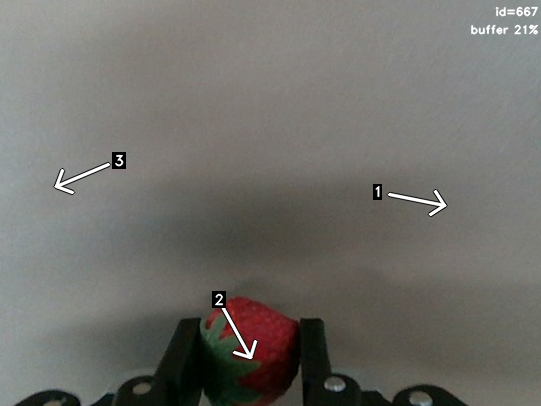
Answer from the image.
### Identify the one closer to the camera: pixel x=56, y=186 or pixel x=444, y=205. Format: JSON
{"result": "pixel x=444, y=205"}

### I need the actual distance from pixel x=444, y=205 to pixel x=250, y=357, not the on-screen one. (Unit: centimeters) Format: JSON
{"result_cm": 8.8}

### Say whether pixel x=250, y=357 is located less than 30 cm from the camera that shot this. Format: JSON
{"result": true}

